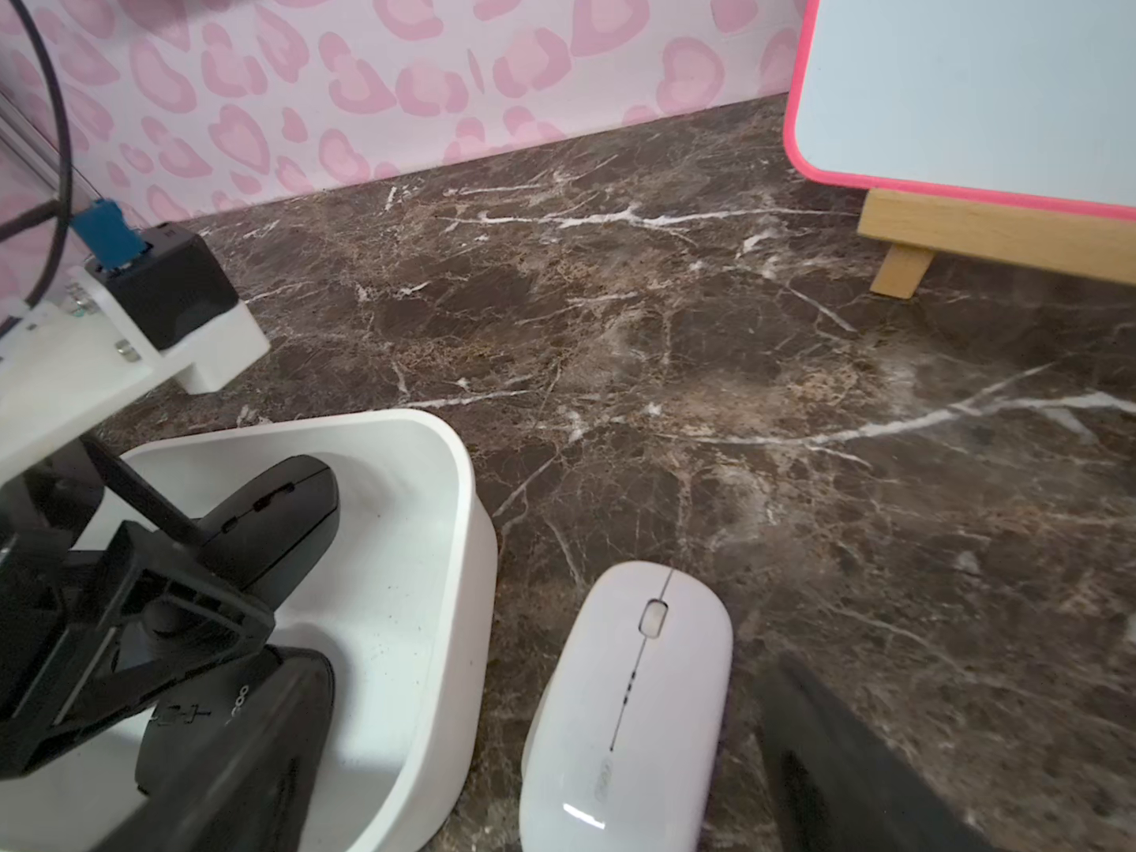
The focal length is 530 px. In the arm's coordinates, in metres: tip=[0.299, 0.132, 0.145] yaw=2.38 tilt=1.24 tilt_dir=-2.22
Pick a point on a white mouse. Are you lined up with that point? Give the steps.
White mouse: pixel (633, 699)
Spot straight below the gripper: (636, 791)
Gap right in the picture ≈ 0.003 m
Gap up in the picture ≈ 0.023 m
Picture right, in the arm's axes = (cos(yaw), sin(yaw)) = (cos(2.38), sin(2.38)) = (-0.724, 0.690)
Picture up, in the arm's axes = (-sin(yaw), cos(yaw)) = (-0.690, -0.724)
Move = gap right * picture right + gap up * picture up = 0.003 * (-0.724, 0.690) + 0.023 * (-0.690, -0.724) = (-0.018, -0.015) m
New position = tip + move = (0.299, 0.132) + (-0.018, -0.015) = (0.281, 0.117) m
Distance to move = sqrt((-0.018)^2 + (-0.015)^2) = 0.023 m
Lined up (within 0.02 m)? 0.023 >= 0.02, so no
